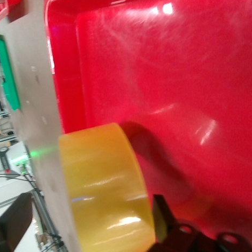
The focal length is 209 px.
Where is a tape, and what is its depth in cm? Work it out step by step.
Location: (104, 193)
Edge pixels: (69, 202), (144, 183)
Span in the image = √((144 - 69)² + (202 - 183)²) = 77 px
Real span ≈ 4.8 cm
Distance from the camera = focal length × real span / span in the image = 209 × 4.8 / 77 = 13.0 cm
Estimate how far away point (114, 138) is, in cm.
14.8
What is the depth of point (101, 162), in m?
0.135
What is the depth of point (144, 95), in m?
0.160
